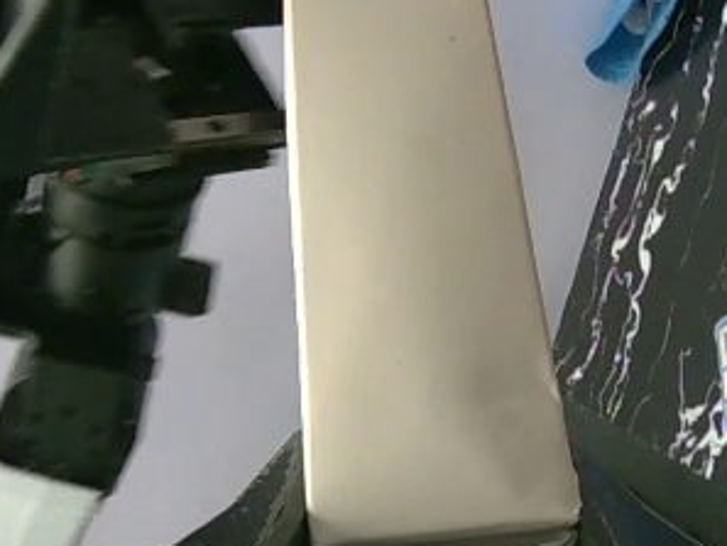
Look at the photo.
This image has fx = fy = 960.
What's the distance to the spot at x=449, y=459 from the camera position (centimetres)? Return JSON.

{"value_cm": 11.1}

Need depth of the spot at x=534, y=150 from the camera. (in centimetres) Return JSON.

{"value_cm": 81.3}

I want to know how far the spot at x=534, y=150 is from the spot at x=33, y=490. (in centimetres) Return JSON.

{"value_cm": 52.8}

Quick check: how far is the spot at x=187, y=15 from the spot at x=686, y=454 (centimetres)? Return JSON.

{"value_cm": 39.5}

